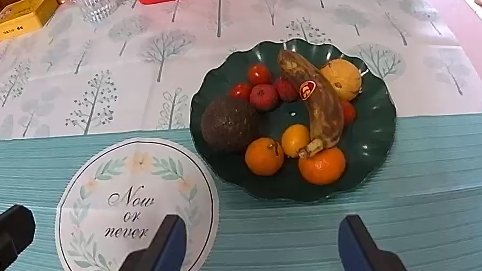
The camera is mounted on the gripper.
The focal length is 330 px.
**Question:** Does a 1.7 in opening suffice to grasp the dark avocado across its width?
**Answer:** No

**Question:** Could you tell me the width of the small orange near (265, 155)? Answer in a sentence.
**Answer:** From the image, the width of the small orange near (265, 155) is estimated at 1.5 in.

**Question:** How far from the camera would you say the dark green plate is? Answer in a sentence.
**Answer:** From the lens, the dark green plate is about 13.8 in away.

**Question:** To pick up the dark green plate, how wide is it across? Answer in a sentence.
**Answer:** The dark green plate has a width of 9.4 in.

